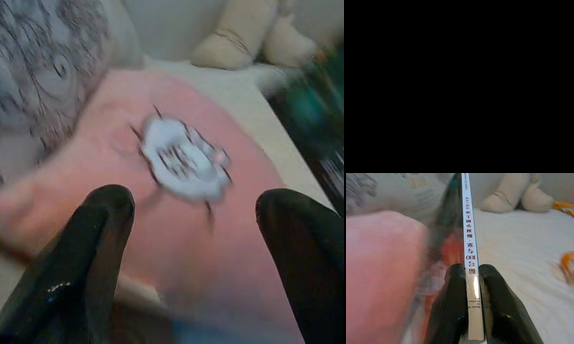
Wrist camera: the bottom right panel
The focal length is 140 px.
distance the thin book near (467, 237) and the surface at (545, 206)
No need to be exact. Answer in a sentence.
They're about 1122 millimeters apart.

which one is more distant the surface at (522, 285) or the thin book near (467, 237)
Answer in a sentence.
That's the surface at (522, 285).

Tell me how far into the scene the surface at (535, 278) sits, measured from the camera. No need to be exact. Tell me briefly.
Roughly 407 millimeters from the viewpoint.

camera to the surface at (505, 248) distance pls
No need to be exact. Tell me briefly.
Maybe 570 millimeters.

